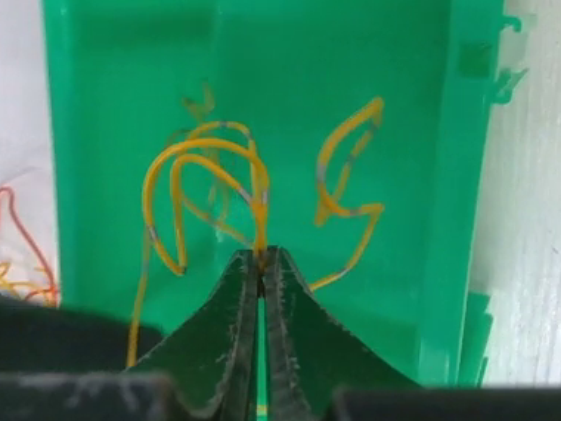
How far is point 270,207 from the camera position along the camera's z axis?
246 millimetres

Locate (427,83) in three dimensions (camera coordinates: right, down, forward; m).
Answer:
(0.048, -0.042, 0.209)

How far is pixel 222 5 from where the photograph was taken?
0.751 ft

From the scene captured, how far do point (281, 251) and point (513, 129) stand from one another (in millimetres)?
103

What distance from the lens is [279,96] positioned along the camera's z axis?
231 mm

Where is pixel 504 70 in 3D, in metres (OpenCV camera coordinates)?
(0.069, -0.044, 0.198)

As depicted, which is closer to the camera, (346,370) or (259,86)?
(346,370)

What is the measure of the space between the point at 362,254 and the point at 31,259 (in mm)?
172

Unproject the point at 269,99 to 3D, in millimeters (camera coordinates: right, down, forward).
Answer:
(-5, -42, 233)

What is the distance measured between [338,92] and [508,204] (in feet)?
0.225

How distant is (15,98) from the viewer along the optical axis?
0.947 feet

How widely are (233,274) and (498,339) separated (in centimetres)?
13.8

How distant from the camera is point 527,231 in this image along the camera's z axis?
0.210 metres

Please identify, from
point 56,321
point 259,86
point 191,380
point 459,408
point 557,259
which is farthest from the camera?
point 259,86

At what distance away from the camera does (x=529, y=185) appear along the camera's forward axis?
20.6 centimetres

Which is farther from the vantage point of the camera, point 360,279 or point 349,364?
point 360,279

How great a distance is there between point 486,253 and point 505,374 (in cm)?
4.5

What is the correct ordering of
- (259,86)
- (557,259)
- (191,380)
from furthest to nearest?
(259,86), (557,259), (191,380)

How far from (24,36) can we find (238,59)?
110 millimetres

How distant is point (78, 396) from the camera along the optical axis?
33mm

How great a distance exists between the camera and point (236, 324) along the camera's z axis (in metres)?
0.096

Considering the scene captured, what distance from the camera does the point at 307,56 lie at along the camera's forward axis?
0.223 m

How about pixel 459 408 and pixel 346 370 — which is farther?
pixel 346 370
